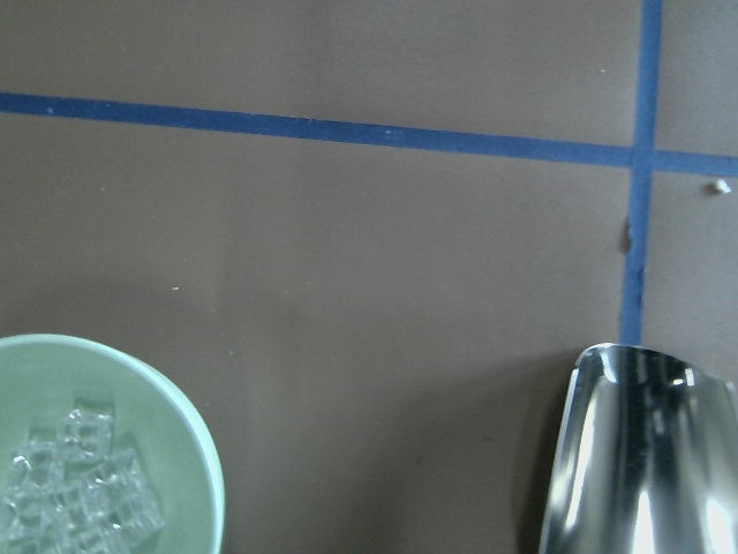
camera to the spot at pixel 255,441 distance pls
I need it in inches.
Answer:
9.8 inches
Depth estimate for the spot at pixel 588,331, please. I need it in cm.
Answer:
25.3 centimeters
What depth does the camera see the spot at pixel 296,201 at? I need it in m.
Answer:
0.257 meters
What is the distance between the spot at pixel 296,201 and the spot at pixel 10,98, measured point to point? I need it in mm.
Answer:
150 millimeters
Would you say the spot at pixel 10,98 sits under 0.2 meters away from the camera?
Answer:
no
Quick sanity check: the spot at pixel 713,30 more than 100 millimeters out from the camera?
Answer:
yes
